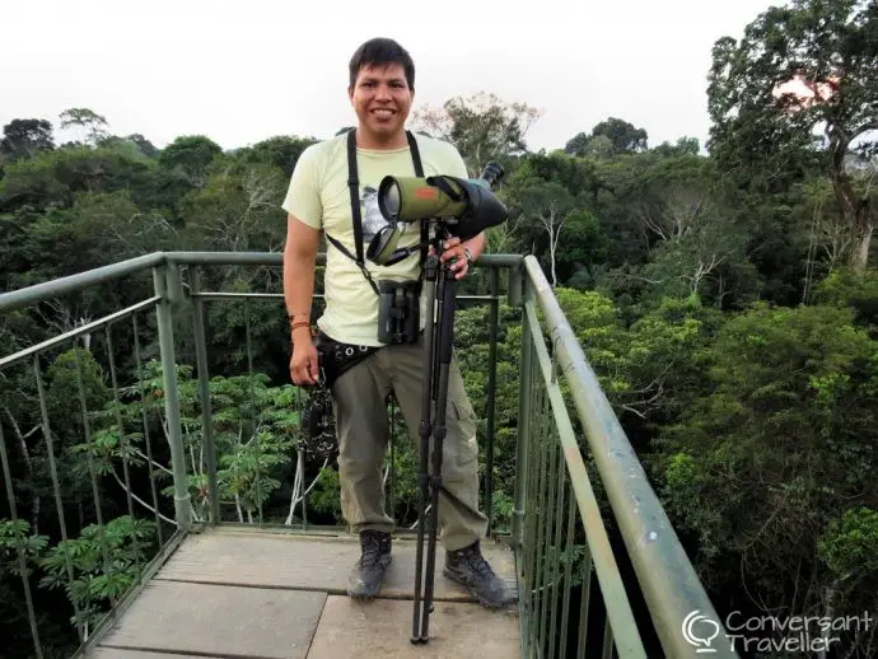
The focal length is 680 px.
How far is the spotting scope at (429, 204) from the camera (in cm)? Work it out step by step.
Edge pixels: (375, 234), (507, 218)
True size: about 29.2 cm
Size in pixels = sqrt((507 - 375)^2 + (234 - 218)^2) = 133 px
Depth = focal length * true size / size in pixels = 680 * 29.2 / 133 = 149.3 cm
